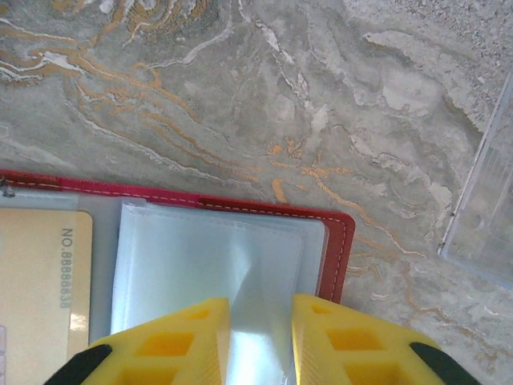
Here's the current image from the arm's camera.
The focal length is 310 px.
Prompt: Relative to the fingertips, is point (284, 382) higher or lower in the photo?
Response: lower

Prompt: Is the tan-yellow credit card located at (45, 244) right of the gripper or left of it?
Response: left

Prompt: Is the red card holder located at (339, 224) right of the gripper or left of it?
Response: right

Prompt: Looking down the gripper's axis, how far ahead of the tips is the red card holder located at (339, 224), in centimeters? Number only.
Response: 3.4

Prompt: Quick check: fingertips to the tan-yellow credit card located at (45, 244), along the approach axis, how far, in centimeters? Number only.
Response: 0.7

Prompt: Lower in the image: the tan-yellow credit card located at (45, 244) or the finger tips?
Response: the finger tips

